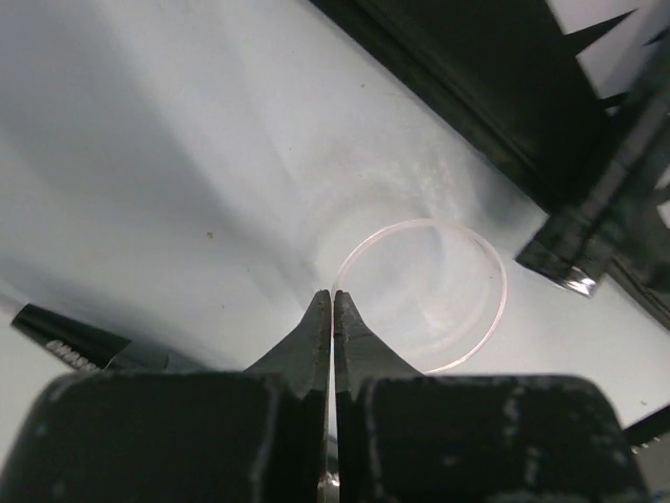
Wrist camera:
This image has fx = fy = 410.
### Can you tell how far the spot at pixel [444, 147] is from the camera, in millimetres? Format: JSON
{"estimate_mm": 154}

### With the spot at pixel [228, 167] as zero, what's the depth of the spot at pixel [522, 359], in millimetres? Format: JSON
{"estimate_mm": 66}

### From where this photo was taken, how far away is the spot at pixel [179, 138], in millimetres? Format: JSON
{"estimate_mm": 134}

